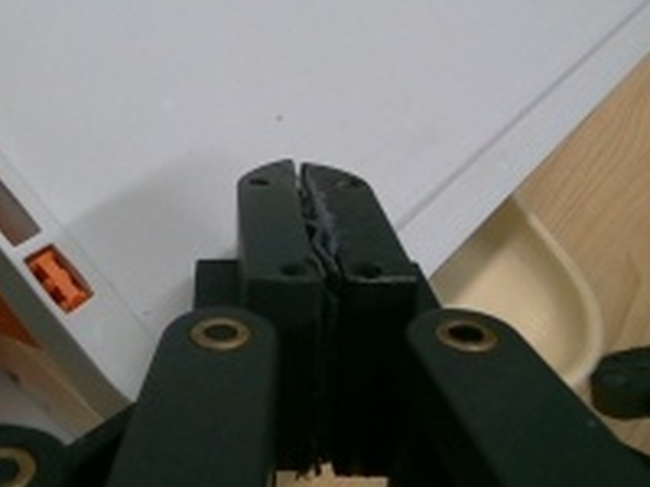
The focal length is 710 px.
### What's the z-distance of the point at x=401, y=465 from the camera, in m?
0.081 meters

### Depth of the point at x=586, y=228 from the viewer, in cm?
42.0 centimeters

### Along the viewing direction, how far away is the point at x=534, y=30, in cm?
17.0 centimeters

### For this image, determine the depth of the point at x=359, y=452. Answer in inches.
3.5 inches

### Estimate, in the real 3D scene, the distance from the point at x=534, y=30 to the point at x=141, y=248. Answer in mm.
113 millimeters

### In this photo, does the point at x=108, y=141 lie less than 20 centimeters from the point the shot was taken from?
yes

